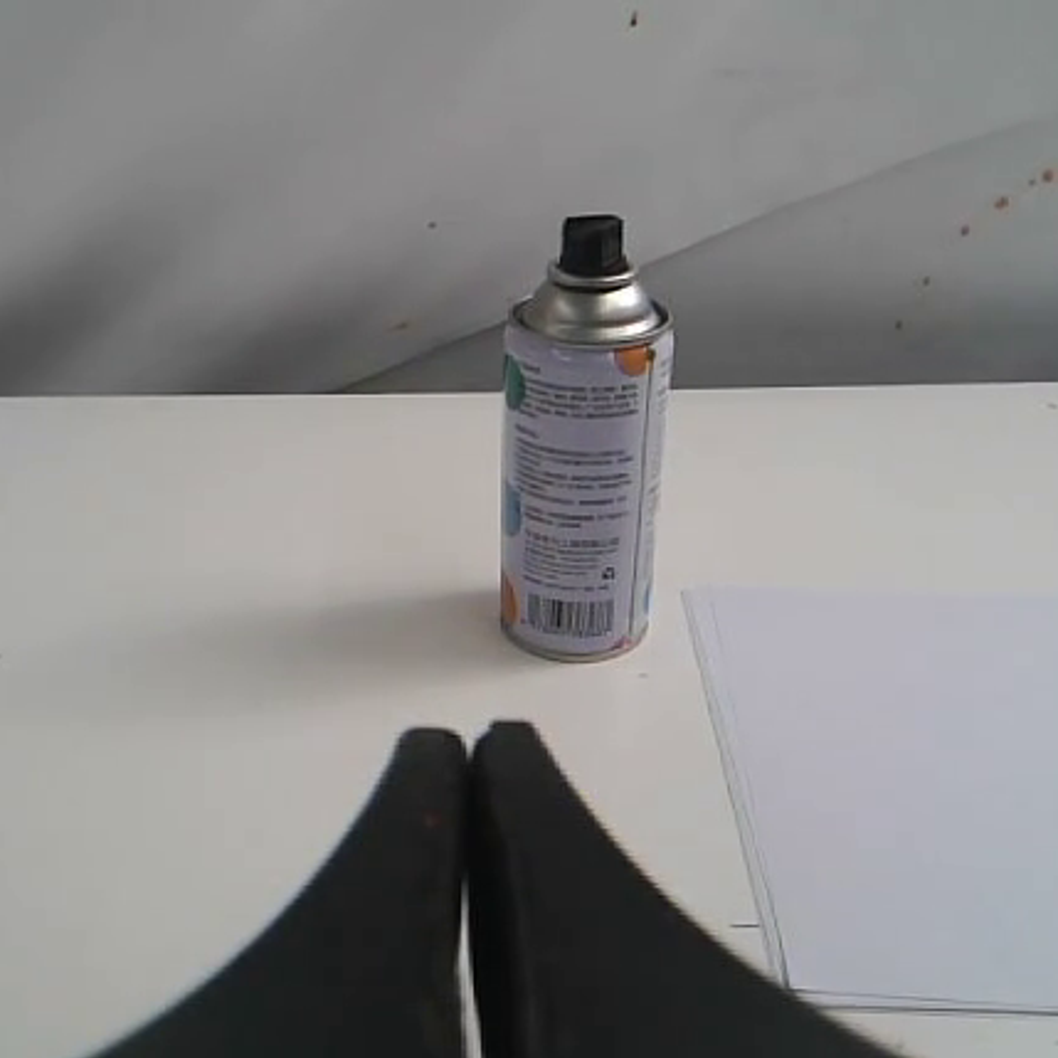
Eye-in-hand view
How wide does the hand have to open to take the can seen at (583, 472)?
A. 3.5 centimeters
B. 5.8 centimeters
B
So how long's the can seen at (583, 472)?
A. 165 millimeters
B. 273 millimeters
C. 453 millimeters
A
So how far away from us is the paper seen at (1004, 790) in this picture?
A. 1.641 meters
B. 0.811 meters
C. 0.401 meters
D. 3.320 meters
C
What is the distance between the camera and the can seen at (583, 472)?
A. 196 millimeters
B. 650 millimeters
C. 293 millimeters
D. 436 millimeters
D
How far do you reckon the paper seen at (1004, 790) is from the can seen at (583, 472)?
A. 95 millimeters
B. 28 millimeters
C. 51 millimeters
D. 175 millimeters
D
